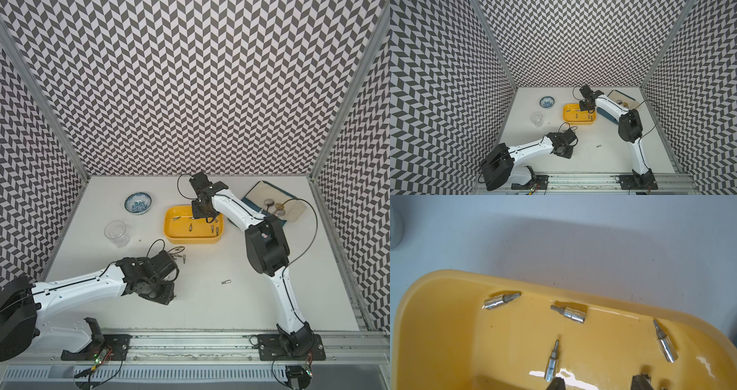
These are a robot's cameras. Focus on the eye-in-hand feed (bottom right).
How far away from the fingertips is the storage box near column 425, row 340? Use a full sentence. Right now, the storage box near column 425, row 340 is 15.3 cm from the gripper tips.
